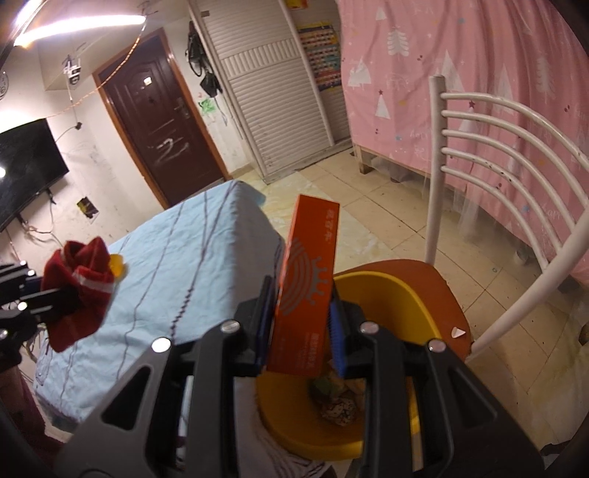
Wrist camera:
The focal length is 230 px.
Pushing the long orange box at pixel [305, 282] to the yellow bucket at pixel [291, 417] moves it, in depth from the camera, farther
Looking at the image, the long orange box at pixel [305, 282] is positioned relative to the yellow bucket at pixel [291, 417] in this vertical direction: up.
